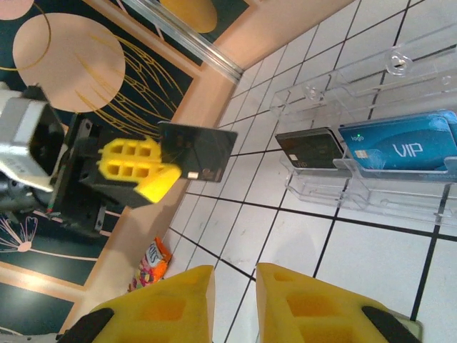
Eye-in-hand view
Question: Which way would a fan aimed from the blue card seen at (400,147) at the dark credit card seen at (198,152) push the air, right or left as seen by the camera?
Answer: left

Question: If you rotated the image a half turn, which side of the dark credit card seen at (198,152) would the blue card seen at (400,147) be on, right or left?
Answer: left

